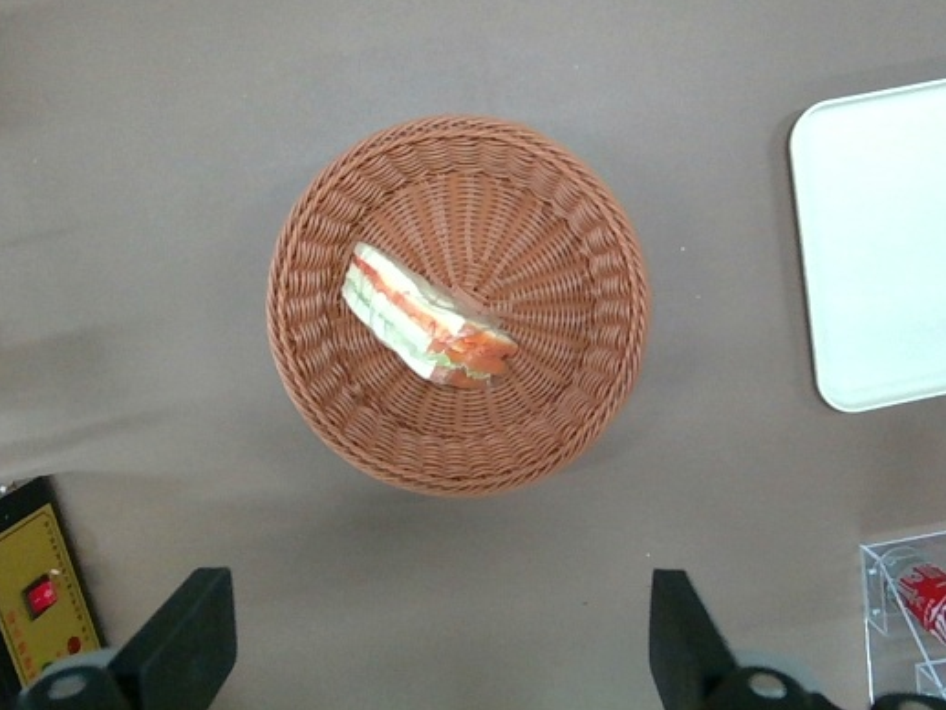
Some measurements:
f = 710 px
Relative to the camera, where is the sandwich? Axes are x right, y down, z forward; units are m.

(-0.052, -0.026, 0.489)

